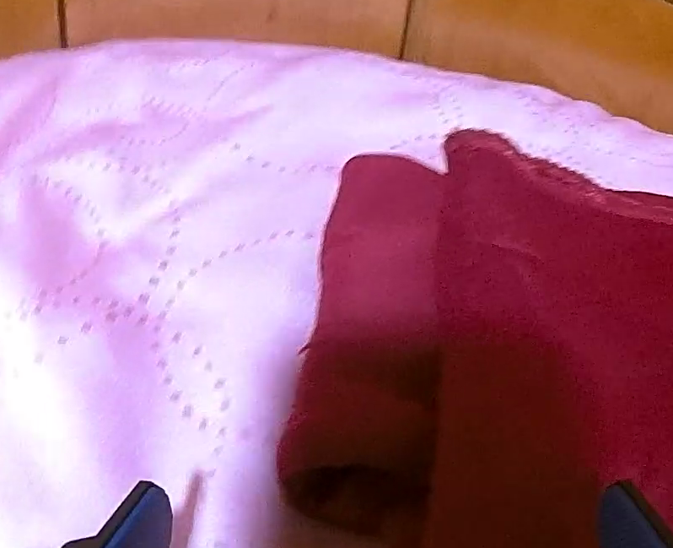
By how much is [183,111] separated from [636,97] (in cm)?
39.1

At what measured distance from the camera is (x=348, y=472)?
125 millimetres

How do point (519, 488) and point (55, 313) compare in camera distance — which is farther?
point (55, 313)

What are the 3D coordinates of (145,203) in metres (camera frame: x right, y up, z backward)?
(-0.089, 0.034, -0.229)

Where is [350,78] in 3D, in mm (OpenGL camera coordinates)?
(8, 136, -342)

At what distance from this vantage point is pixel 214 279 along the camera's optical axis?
0.194 m

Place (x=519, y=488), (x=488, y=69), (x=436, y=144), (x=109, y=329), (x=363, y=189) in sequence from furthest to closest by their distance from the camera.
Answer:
1. (x=488, y=69)
2. (x=436, y=144)
3. (x=363, y=189)
4. (x=109, y=329)
5. (x=519, y=488)

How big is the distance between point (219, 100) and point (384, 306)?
21.3 cm

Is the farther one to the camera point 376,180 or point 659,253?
point 376,180

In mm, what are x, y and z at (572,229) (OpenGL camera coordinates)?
(88, 19, -181)

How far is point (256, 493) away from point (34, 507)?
0.216 feet

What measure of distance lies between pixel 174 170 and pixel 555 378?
0.200 m

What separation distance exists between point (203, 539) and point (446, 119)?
0.275 m

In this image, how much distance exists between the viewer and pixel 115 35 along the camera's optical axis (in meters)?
0.454

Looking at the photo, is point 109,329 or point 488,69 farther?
point 488,69

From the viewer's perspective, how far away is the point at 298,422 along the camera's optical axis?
0.121 metres

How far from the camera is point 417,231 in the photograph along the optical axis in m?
0.188

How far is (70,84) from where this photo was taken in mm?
321

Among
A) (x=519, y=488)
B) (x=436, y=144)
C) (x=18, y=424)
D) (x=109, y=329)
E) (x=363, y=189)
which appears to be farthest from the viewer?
(x=436, y=144)

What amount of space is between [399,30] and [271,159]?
0.242 meters

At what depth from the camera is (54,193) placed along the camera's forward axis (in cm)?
22.9

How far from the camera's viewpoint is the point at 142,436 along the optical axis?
14.1 centimetres

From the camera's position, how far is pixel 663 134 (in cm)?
36.1
